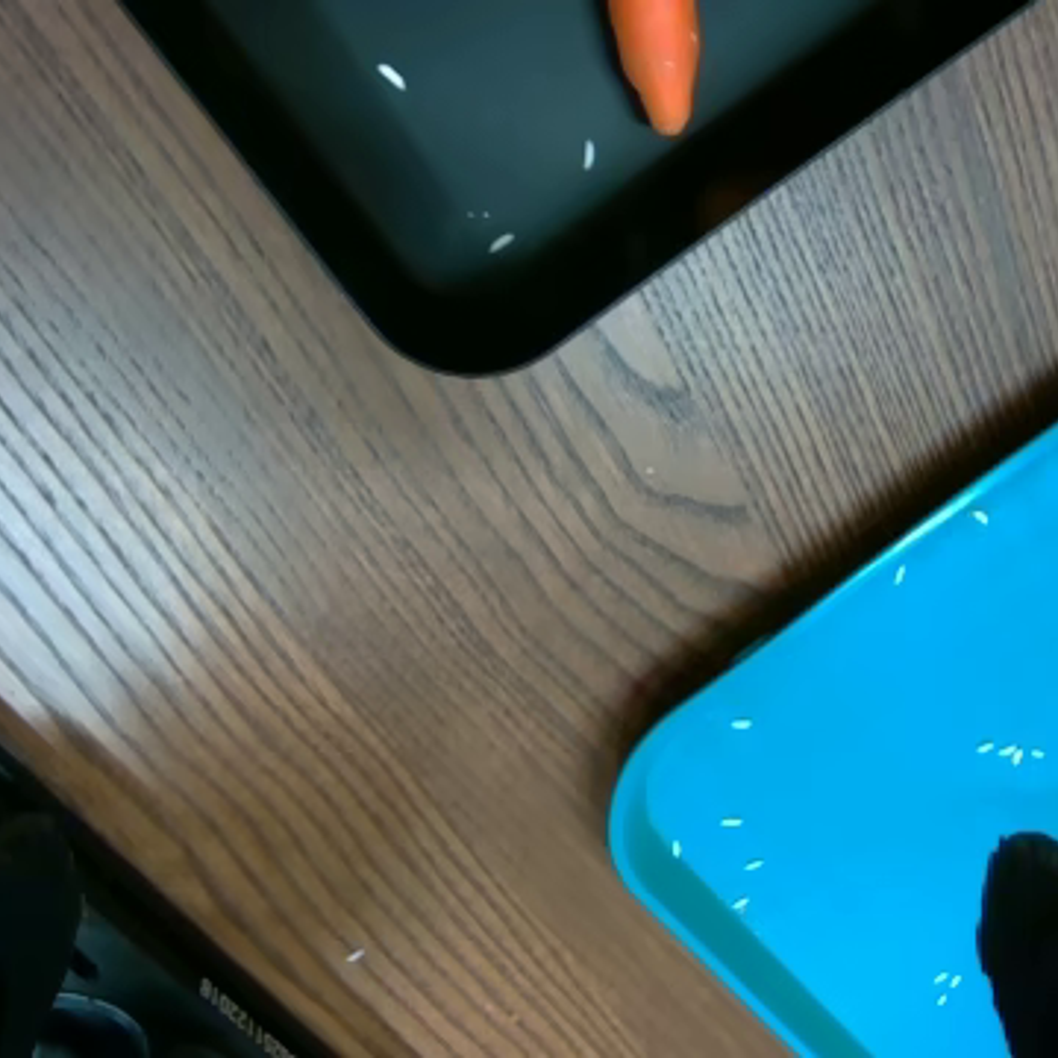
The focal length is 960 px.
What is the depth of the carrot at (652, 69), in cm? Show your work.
Real size ≈ 1.6 cm
Edges: (621, 69), (697, 69)
Size in pixels = 697 − 621 = 76 px
Distance = focal length × real size / size in pixels = 960 × 1.6 / 76 = 20.2 cm
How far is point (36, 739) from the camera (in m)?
0.256
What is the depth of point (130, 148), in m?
0.202
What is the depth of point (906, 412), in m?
0.252
